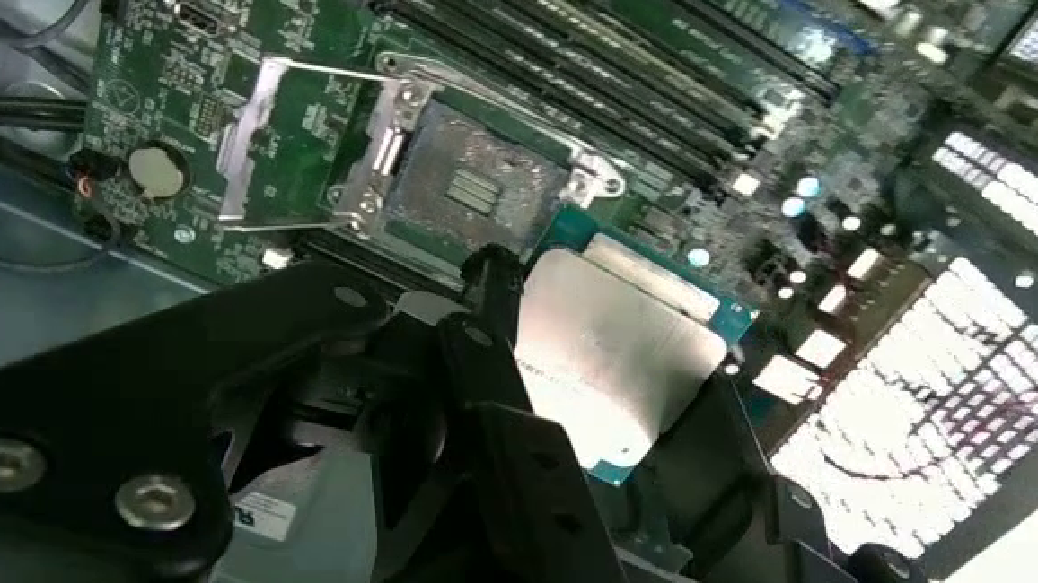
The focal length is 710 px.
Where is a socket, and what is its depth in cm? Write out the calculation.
Pixel: (469, 183)
Endpoints: (445, 251), (502, 136)
Size in the image = √((502 − 445)² + (251 − 136)²) = 128 px
Real size ≈ 5.4 cm
Depth = focal length × real size / size in the image = 710 × 5.4 / 128 = 30.0 cm
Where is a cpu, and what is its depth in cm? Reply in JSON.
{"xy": [615, 356], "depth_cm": 15.1}
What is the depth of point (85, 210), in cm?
29.0
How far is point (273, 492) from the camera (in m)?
0.24
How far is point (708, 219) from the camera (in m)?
0.29
